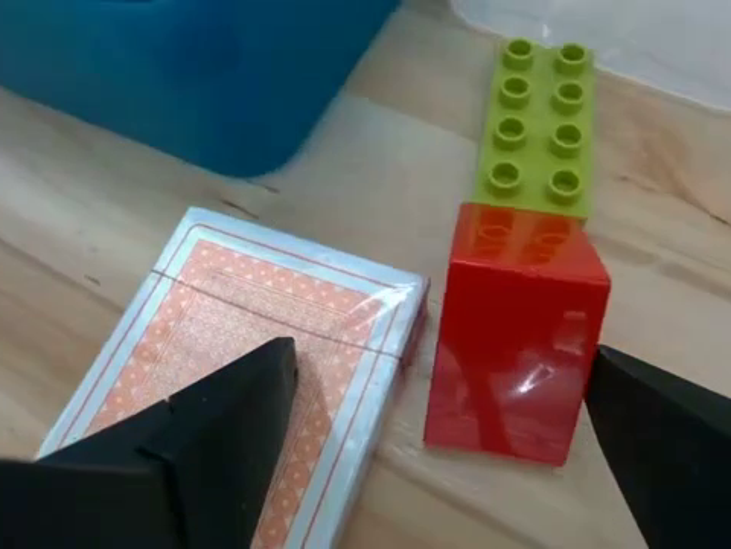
> In a NumPy image array indexed as img[row, col] with row 0 at the top, is the row index of the green brick located at <536, 125> smaller than that of the red brick located at <518, 354>?
yes
> If the green brick located at <536, 125> tows the card deck located at <229, 313> behind it, which way is the pair heading in the image, right or left?
right
> If a vertical line is drawn on the image halfway between the card deck located at <229, 313> and the green brick located at <536, 125>, is the card deck located at <229, 313> to its right or left?
left
> In a coordinate system for this image where y increases upward, would the green brick located at <536, 125> get a higher y value than the card deck located at <229, 313>?
yes
> Which side should I shove the red brick located at <518, 354> from, left or right, so it slides out of the frame across the closer side edge?
left
